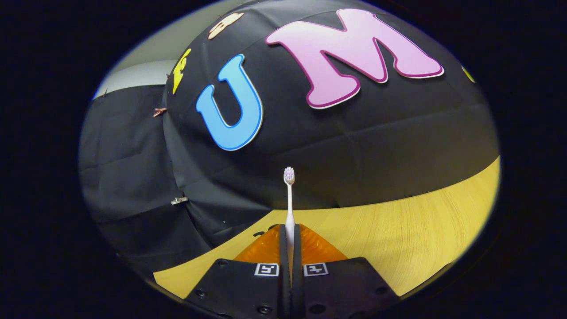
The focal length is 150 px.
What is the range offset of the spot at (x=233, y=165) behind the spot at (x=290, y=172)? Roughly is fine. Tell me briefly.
That's about 35 centimetres.
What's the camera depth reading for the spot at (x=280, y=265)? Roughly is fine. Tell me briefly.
Close to 7 centimetres.
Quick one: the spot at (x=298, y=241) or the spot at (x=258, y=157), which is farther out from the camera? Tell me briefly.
The farther one is the spot at (x=258, y=157).
